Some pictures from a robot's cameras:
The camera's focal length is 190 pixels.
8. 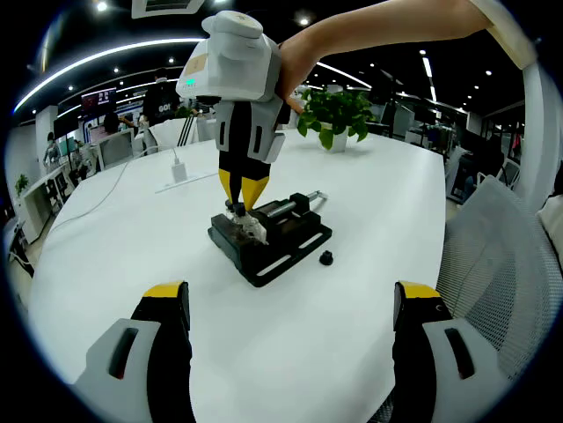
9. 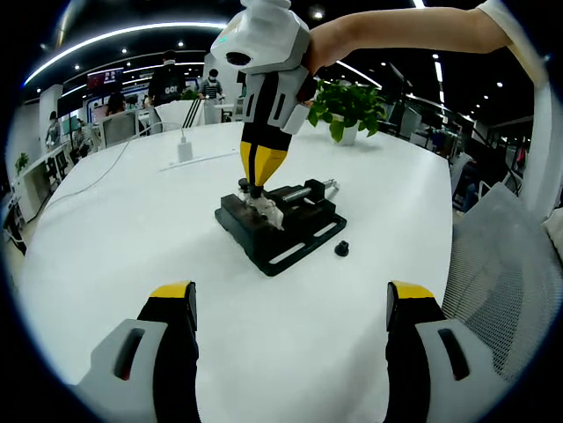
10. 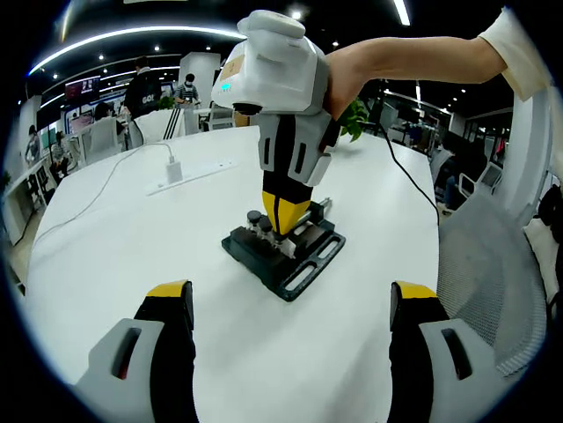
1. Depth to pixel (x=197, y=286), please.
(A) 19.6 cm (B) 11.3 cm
(A) 19.6 cm
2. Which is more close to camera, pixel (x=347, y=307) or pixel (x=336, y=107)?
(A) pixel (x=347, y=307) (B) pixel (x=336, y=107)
(B) pixel (x=336, y=107)
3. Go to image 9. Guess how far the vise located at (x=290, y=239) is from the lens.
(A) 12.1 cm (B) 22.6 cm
(B) 22.6 cm
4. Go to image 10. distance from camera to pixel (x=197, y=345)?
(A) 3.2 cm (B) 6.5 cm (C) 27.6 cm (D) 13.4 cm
(D) 13.4 cm
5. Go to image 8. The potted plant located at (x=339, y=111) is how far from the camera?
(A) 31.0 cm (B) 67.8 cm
(B) 67.8 cm
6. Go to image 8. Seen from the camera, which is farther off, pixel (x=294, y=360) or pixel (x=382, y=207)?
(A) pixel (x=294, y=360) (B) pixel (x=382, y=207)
(B) pixel (x=382, y=207)
